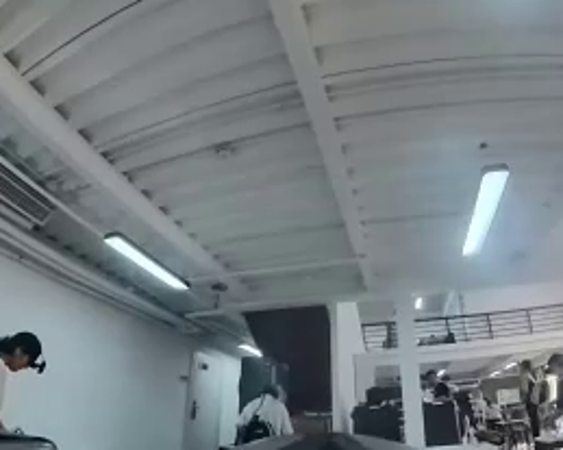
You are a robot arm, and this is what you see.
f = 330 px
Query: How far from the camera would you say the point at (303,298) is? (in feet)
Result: 13.1 ft
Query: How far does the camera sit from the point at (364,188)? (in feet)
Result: 8.2 ft
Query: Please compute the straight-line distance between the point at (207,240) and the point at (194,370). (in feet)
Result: 9.9 ft
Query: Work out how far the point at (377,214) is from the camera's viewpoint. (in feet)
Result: 9.1 ft
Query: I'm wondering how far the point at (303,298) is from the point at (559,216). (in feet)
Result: 9.7 ft
